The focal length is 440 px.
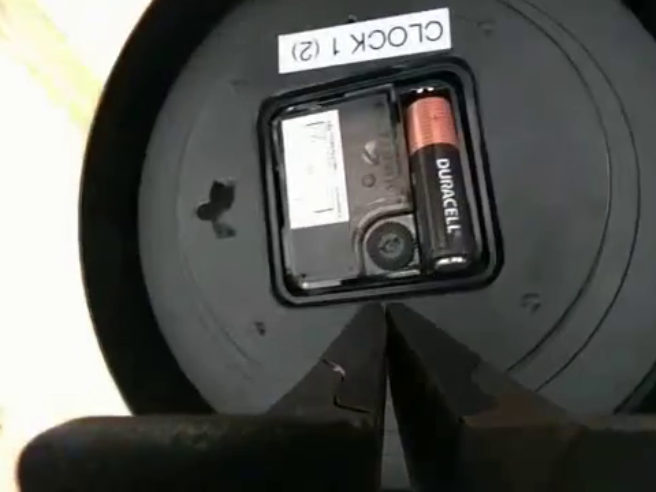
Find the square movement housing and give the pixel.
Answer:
[381, 185]

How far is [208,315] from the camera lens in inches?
6.07

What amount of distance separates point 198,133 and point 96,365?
111mm

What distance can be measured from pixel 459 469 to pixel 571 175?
0.102 metres

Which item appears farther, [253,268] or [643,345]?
[253,268]

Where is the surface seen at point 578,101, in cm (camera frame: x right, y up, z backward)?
(7.6, 4.4, -13.1)

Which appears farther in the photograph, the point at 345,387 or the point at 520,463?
the point at 345,387

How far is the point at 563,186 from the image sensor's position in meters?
0.129

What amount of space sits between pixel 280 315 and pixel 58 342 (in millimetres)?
121

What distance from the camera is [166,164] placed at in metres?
0.167

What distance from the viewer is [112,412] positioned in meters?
0.190

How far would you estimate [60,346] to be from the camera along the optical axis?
0.663 feet

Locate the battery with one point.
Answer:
[439,181]

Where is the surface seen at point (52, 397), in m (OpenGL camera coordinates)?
(-0.122, -0.067, -0.200)

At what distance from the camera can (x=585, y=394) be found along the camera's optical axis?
11.9 centimetres

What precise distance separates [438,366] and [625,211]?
0.091m

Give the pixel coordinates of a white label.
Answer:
(366, 40)

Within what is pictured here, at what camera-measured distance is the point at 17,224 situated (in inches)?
8.56

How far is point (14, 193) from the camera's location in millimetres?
220
